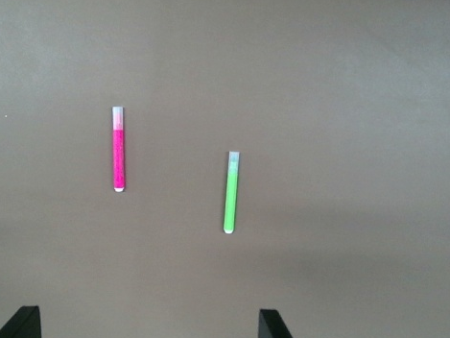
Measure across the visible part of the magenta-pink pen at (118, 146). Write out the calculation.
Actual span ≈ 13.3 cm
Opposite edges: (118, 107), (118, 191)
Span in the image = 191 - 107 = 84 px
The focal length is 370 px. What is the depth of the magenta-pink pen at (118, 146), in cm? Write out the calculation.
Distance from the camera = focal length × actual span / span in the image = 370 × 13.3 / 84 = 58.6 cm
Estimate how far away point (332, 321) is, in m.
0.64
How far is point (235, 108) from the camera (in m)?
0.58
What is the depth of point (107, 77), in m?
0.57
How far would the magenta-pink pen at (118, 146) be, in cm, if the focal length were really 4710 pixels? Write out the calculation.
Distance from the camera = focal length × actual span / span in the image = 4710 × 13.3 / 84 = 745.8 cm
